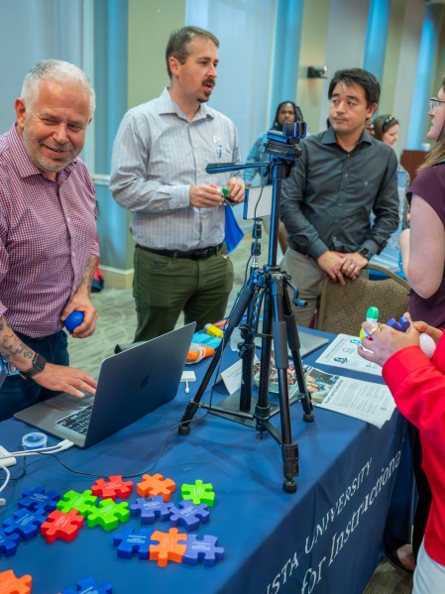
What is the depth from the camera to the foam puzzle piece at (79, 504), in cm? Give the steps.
Opposite edges: (57, 503), (97, 503)
Real size parallel to the image plane ≈ 7.0 cm
Apparent size = 97 − 57 = 40 px
Focal length ≈ 570 px
Distance from the camera = focal length × real size / apparent size = 570 × 7.0 / 40 = 99.8 cm
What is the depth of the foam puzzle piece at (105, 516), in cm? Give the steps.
Opposite edges: (87, 515), (129, 515)
Real size parallel to the image plane ≈ 7.2 cm
Apparent size = 129 − 87 = 42 px
Distance from the camera = focal length × real size / apparent size = 570 × 7.2 / 42 = 97.7 cm
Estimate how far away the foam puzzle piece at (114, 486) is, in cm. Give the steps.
Opposite edges: (90, 487), (133, 487)
Real size parallel to the image plane ≈ 7.7 cm
Apparent size = 133 − 90 = 43 px
Distance from the camera = focal length × real size / apparent size = 570 × 7.7 / 43 = 102.1 cm
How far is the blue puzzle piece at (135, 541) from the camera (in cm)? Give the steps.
Opposite edges: (113, 542), (151, 542)
Real size parallel to the image plane ≈ 5.9 cm
Apparent size = 151 − 113 = 38 px
Distance from the camera = focal length × real size / apparent size = 570 × 5.9 / 38 = 88.5 cm
